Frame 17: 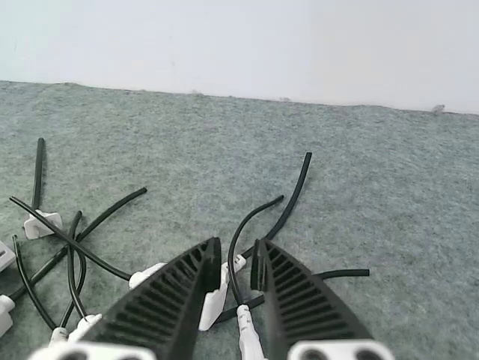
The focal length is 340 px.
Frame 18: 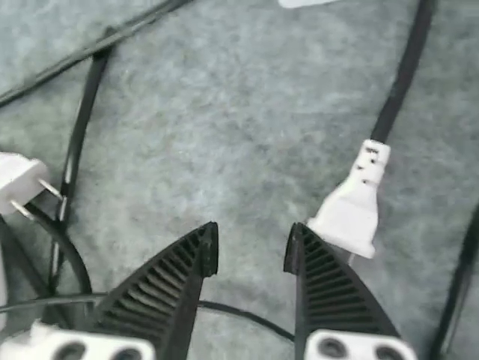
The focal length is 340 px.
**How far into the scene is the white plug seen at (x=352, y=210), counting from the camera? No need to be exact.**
In camera coordinates, the white plug seen at (x=352, y=210) has a depth of 13 cm.

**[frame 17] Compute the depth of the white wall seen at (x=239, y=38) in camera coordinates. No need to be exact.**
In camera coordinates, the white wall seen at (x=239, y=38) has a depth of 41 cm.

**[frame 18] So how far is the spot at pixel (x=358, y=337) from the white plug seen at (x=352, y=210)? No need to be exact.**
The actual distance between the spot at pixel (x=358, y=337) and the white plug seen at (x=352, y=210) is close to 6 cm.

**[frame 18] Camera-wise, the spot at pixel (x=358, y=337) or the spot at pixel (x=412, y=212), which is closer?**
Between the spot at pixel (x=358, y=337) and the spot at pixel (x=412, y=212), the lens is nearest to the spot at pixel (x=358, y=337).

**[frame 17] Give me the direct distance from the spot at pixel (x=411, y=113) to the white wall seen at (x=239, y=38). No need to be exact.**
The spot at pixel (x=411, y=113) and the white wall seen at (x=239, y=38) are 23 cm apart.

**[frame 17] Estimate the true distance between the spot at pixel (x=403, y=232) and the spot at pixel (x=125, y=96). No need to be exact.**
Between the spot at pixel (x=403, y=232) and the spot at pixel (x=125, y=96), the distance is 34 cm.

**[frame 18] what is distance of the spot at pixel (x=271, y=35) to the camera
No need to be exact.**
The estimated depth of the spot at pixel (x=271, y=35) from the camera is 13 cm.

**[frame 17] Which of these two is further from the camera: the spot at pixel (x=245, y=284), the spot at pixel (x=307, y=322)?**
Out of the spot at pixel (x=245, y=284) and the spot at pixel (x=307, y=322), the one further from the camera is the spot at pixel (x=245, y=284).

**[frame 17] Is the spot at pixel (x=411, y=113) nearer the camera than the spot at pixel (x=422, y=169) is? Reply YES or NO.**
NO

